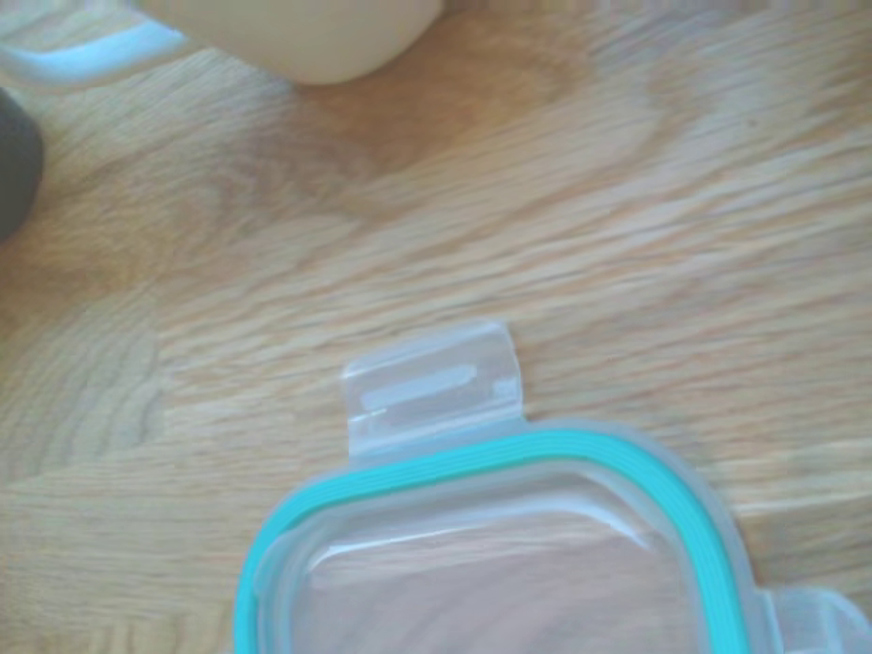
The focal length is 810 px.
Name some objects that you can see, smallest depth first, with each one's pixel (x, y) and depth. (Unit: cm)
1. clear plastic container lid: [458, 522], 19.4 cm
2. cream mug: [301, 41], 20.6 cm

